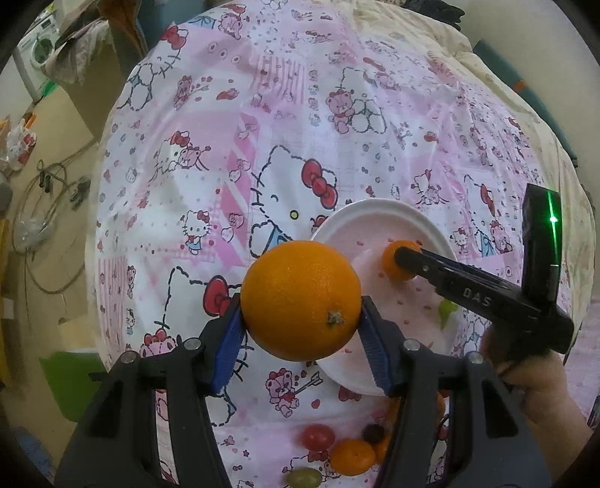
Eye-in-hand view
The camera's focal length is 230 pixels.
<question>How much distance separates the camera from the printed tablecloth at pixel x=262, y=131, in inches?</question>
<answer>9 in.</answer>
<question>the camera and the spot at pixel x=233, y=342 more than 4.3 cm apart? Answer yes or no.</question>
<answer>Yes.</answer>
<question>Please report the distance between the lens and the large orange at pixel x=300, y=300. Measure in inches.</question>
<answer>4 in.</answer>
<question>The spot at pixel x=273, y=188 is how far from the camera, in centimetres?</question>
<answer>22 cm.</answer>
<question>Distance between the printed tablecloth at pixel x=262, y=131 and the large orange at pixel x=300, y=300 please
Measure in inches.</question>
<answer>8 in.</answer>
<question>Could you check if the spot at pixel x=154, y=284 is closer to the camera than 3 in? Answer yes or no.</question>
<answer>No.</answer>
